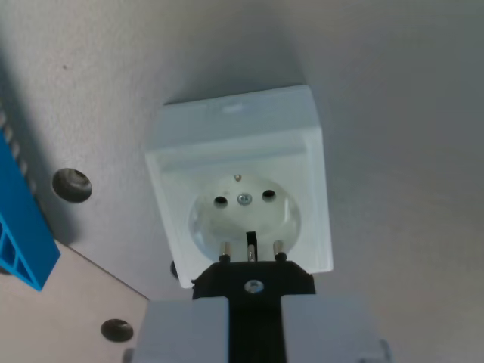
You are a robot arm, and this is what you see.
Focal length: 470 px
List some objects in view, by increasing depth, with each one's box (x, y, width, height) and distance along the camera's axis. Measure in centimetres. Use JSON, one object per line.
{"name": "white power socket", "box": [146, 86, 187, 202], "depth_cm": 15.8}
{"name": "blue plastic part", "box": [0, 132, 60, 159], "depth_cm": 20.1}

